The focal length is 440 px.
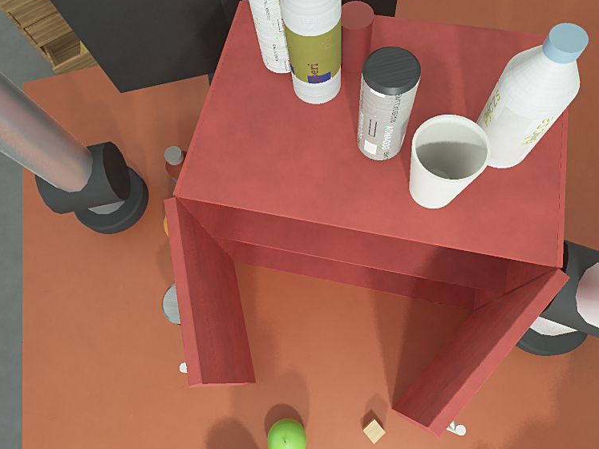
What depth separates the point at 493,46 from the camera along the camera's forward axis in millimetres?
554

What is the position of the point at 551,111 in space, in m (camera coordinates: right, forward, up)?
(0.226, 0.394, 0.101)

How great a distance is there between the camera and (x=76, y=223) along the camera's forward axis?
86.7cm

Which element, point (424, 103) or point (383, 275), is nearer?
point (424, 103)

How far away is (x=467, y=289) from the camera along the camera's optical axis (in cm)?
75.7

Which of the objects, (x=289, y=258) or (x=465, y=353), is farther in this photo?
(x=289, y=258)

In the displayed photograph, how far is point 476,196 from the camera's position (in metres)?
0.490

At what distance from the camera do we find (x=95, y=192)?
73.4 centimetres

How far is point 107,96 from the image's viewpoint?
962 millimetres

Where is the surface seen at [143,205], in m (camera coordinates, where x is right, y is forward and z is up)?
(-0.298, 0.847, 0.036)

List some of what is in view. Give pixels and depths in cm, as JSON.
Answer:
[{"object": "cylinder", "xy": [355, 34], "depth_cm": 49.8}, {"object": "can", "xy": [386, 101], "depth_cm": 40.2}, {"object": "block", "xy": [374, 430], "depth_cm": 68.0}, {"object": "bottle", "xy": [532, 95], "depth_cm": 38.6}]

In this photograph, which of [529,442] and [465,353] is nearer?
[465,353]

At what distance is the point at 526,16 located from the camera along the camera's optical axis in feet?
3.088

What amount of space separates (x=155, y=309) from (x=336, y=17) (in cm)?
58.7

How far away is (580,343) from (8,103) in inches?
34.24

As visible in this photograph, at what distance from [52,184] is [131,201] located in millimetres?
150

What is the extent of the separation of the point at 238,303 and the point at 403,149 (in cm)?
39.8

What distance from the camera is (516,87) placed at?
0.393 m
